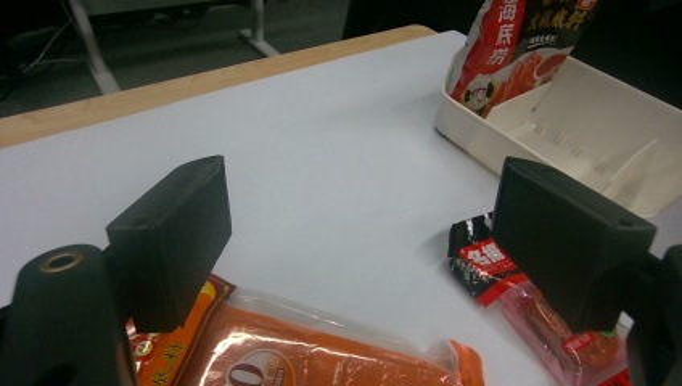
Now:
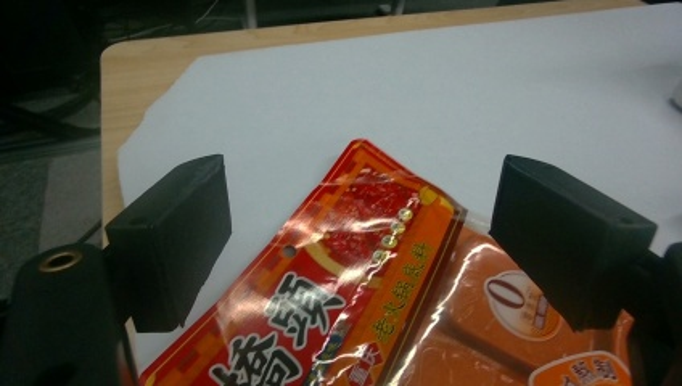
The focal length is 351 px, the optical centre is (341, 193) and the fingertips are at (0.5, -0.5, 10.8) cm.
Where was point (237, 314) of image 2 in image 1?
out of view
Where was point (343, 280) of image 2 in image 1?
out of view
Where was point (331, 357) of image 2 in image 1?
out of view
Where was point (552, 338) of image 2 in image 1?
out of view
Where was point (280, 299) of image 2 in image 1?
out of view
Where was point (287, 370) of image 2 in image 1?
out of view
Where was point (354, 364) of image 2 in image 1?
out of view
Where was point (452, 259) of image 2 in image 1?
[201, 353]
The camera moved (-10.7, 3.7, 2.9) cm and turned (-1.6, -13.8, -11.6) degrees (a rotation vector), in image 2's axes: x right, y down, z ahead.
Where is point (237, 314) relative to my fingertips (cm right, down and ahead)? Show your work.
In image 1: out of view, so can't triangulate
Estimated depth ≈ 16.4 cm
Right of the camera = (x − centre x) × depth ÷ focal length = (237 − 341) × 16.4 ÷ 351 = -4.9 cm
Down from the camera = (y − centre y) × depth ÷ focal length = (314 − 193) × 16.4 ÷ 351 = 5.7 cm
From the fingertips = (right, down, depth) − fingertips = (-4.9, 5.7, 16.4) − (0.5, -0.5, 10.8) = (-5.4, 6.2, 5.6) cm
Would closing now pinch that exact spot? no
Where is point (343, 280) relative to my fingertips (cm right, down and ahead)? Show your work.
In image 1: out of view, so can't triangulate
Estimated depth ≈ 18.1 cm
Right of the camera = (x − centre x) × depth ÷ focal length = (343 − 341) × 18.1 ÷ 351 = 0.1 cm
Down from the camera = (y − centre y) × depth ÷ focal length = (280 − 193) × 18.1 ÷ 351 = 4.5 cm
From the fingertips = (right, down, depth) − fingertips = (0.1, 4.5, 18.1) − (0.5, -0.5, 10.8) = (-0.4, 5.0, 7.3) cm
Would closing now pinch that exact spot? no
